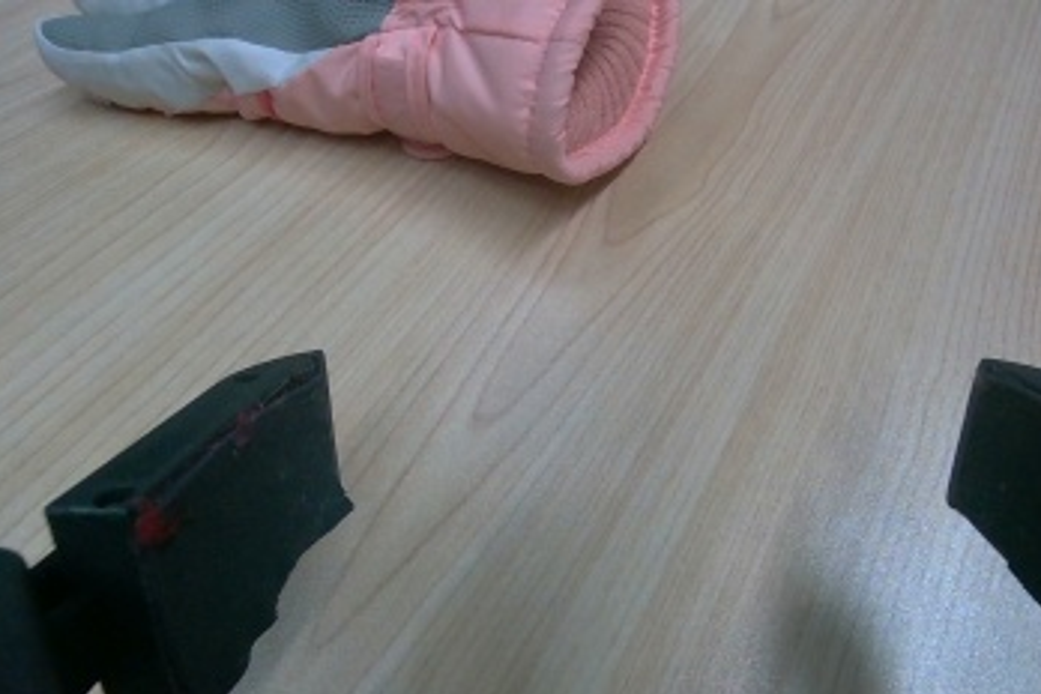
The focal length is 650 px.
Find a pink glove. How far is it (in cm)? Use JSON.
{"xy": [519, 82], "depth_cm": 14.8}
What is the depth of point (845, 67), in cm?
21.0
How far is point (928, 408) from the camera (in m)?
0.134
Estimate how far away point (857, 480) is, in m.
0.125
